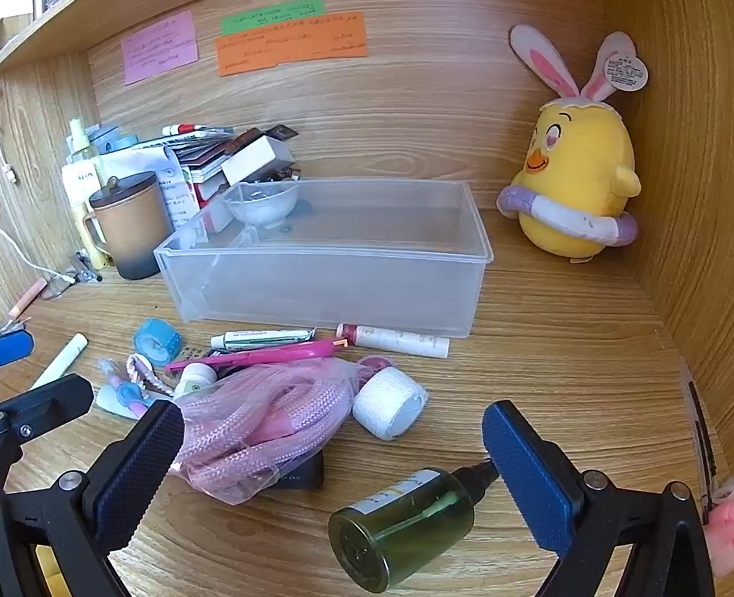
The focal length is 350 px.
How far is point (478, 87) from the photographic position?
370mm

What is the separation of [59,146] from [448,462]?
64.0 centimetres

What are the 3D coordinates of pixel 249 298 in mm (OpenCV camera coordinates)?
(-93, 0, 271)

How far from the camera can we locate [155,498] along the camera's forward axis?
0.519 feet

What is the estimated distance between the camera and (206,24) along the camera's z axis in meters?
0.344

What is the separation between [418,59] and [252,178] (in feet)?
0.857

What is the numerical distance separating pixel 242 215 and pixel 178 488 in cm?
31.3

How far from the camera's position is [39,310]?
1.066 feet

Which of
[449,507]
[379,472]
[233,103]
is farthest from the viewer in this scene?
[233,103]

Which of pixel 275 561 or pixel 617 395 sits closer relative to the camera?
pixel 275 561

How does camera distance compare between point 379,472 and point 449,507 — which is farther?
point 379,472

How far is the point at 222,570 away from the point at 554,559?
0.556 feet

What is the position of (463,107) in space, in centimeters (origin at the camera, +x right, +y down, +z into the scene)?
(12.7, -24.0, 39.0)

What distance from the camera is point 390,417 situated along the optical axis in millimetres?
177

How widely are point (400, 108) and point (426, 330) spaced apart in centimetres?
29.9

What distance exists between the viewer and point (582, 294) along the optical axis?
303 millimetres

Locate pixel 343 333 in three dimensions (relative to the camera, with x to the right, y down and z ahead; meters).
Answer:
(-0.017, 0.025, 0.257)

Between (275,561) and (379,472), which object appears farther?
(379,472)

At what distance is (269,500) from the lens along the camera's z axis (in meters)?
0.166

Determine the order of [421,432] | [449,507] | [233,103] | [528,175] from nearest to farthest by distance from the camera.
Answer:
[449,507] → [421,432] → [528,175] → [233,103]

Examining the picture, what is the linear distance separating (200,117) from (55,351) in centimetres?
37.7

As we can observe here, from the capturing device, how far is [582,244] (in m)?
0.299

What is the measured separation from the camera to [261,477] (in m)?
0.136
